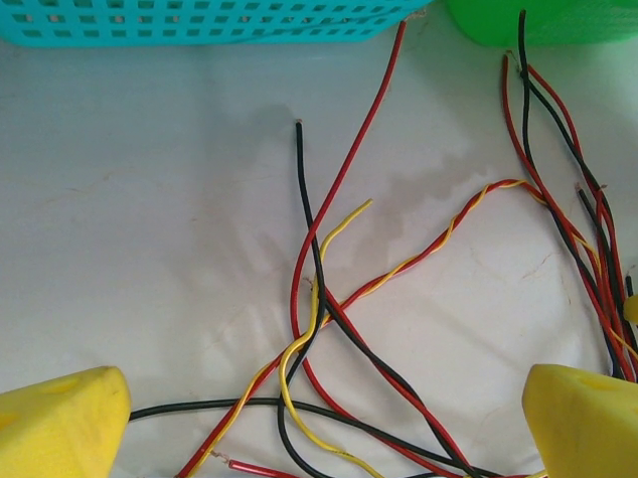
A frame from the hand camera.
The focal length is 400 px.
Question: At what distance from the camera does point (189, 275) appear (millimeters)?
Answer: The camera is 183 millimetres from point (189, 275).

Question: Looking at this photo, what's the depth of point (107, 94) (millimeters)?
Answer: 183 millimetres or so.

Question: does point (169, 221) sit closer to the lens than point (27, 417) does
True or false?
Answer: false

